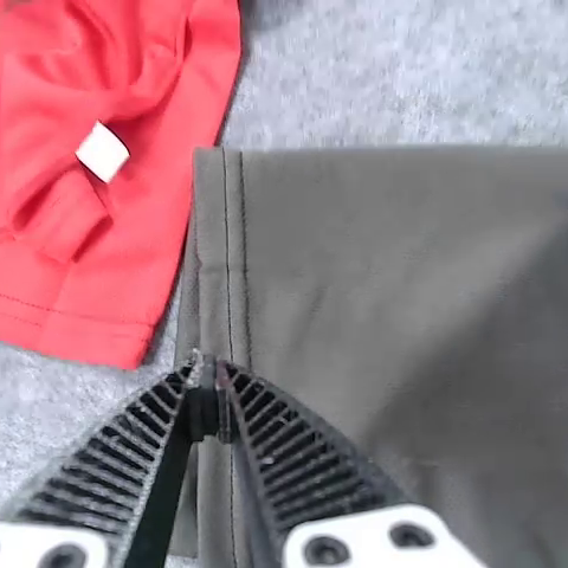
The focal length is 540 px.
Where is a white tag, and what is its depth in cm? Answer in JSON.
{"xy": [101, 153], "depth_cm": 20.7}
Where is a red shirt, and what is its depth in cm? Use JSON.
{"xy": [1, 241], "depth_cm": 22.1}
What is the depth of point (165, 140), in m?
0.220
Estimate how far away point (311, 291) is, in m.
0.203
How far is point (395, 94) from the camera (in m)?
0.214
